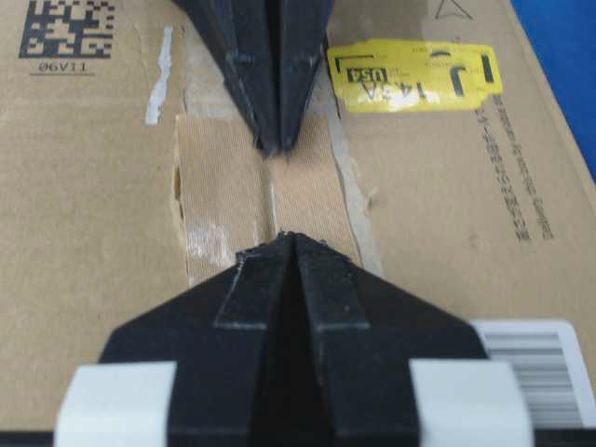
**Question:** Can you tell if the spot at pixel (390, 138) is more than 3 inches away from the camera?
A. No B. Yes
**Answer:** B

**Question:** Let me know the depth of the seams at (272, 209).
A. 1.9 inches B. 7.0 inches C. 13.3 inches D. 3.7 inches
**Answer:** B

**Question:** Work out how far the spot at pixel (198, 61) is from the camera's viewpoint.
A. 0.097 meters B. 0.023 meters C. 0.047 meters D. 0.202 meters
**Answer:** D

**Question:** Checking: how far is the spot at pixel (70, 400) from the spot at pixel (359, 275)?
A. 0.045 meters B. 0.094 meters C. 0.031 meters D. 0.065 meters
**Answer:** D

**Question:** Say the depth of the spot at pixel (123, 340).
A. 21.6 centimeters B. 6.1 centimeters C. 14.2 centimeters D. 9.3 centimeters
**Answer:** D

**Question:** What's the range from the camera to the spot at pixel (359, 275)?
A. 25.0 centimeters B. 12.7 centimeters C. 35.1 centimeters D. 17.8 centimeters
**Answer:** B

